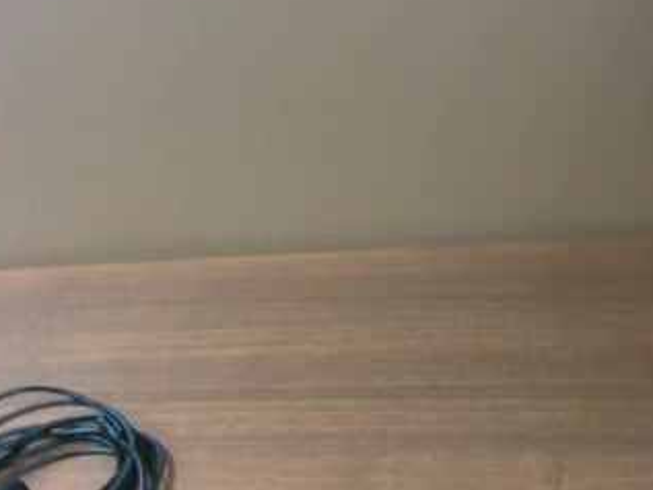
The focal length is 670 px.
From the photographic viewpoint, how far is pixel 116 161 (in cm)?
64.8

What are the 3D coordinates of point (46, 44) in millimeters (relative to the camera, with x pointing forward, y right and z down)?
(610, -247, -177)

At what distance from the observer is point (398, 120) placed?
0.601 meters

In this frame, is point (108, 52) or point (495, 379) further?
point (108, 52)

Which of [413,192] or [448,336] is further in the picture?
[413,192]

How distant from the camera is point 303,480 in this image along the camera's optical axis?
1.188 feet

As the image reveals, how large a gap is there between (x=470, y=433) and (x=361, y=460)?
0.066 metres

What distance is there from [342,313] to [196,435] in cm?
16.2

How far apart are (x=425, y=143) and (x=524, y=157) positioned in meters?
0.091

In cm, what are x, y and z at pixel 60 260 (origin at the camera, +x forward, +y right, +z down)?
(69.8, -27.1, 1.6)

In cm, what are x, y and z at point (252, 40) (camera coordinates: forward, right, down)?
(58.8, -6.3, -17.7)

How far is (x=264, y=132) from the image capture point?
620 millimetres

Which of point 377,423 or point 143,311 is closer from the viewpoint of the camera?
point 377,423

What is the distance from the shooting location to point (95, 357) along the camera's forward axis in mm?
512

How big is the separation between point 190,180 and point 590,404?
0.417 metres

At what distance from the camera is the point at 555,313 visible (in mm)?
490

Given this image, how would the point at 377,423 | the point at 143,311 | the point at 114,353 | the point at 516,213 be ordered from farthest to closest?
the point at 516,213 > the point at 143,311 > the point at 114,353 > the point at 377,423

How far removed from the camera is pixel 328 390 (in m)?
0.436

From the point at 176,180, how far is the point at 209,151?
1.78 inches

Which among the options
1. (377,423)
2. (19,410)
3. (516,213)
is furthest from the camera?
(516,213)

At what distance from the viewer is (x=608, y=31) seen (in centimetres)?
55.0

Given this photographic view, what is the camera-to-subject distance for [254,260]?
2.116 ft

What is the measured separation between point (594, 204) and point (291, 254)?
0.289 metres
